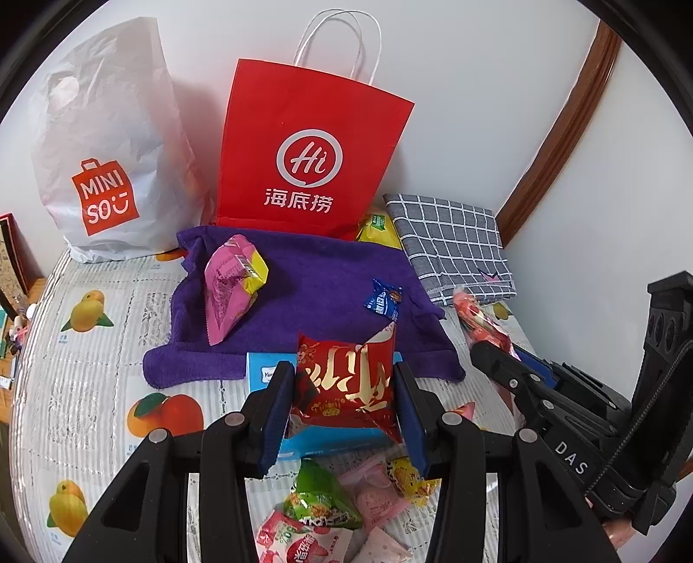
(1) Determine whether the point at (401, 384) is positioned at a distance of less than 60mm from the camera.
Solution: no
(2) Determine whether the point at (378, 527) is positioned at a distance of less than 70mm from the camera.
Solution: no
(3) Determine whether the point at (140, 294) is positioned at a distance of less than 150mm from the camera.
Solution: no
